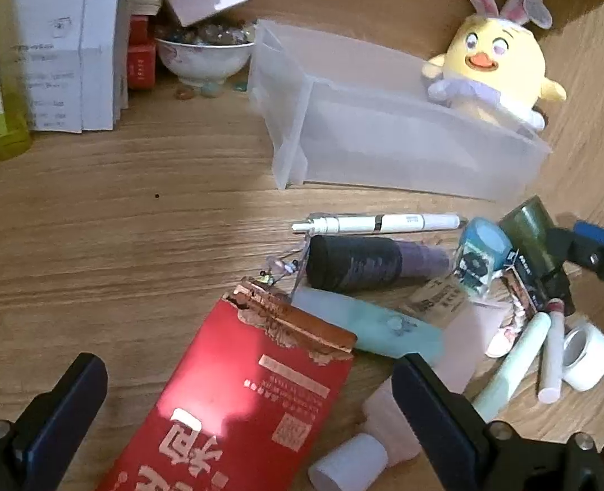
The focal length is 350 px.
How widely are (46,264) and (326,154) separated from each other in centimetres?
17.4

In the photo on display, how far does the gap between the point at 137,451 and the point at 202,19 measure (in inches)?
12.87

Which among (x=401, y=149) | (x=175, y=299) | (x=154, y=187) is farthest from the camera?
(x=401, y=149)

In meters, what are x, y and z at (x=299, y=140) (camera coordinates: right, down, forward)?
(0.000, -0.062, 0.198)

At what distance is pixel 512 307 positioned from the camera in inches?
7.95

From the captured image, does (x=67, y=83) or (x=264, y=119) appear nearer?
(x=67, y=83)

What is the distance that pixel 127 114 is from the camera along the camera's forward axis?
0.248 meters

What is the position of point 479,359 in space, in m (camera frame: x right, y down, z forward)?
(0.088, 0.053, 0.145)

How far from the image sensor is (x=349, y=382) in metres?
0.141

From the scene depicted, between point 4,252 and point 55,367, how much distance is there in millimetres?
79

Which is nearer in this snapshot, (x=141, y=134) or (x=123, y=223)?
(x=123, y=223)

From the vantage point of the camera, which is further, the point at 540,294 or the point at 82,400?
the point at 540,294

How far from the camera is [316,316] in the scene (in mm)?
143

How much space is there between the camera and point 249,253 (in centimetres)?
17.7

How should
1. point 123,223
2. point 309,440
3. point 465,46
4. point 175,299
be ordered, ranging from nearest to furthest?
point 309,440, point 175,299, point 123,223, point 465,46

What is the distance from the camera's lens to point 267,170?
0.760 feet

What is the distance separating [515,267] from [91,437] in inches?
9.77

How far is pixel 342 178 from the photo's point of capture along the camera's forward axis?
9.18 inches

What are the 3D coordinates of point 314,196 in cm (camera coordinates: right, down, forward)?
(0.9, -3.2, 22.4)

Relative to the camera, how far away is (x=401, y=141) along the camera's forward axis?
0.216 m

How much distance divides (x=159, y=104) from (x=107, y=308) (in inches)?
8.28

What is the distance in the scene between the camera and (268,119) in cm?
25.9

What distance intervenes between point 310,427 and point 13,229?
18.4 cm
